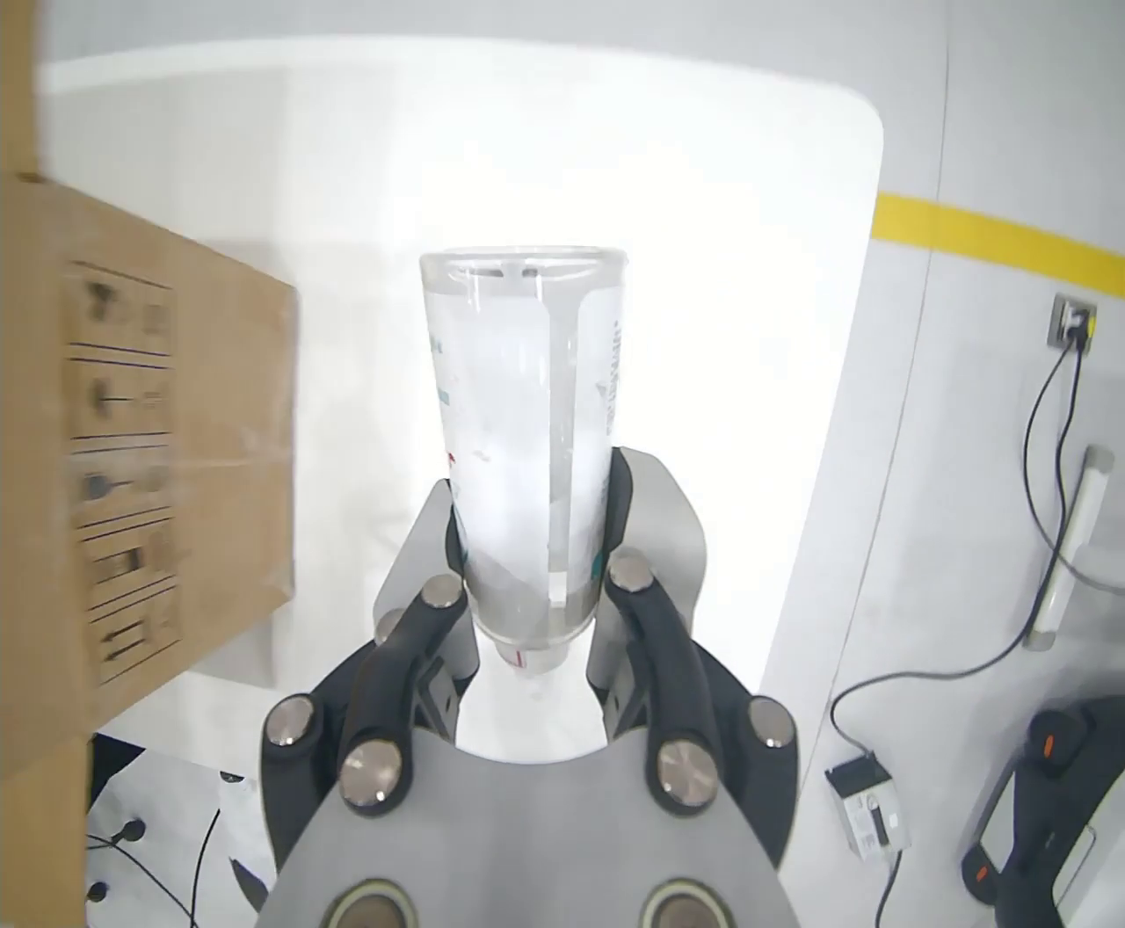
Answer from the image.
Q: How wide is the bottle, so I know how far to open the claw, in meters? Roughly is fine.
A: 0.04 meters.
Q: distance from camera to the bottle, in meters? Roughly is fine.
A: 0.08 meters.
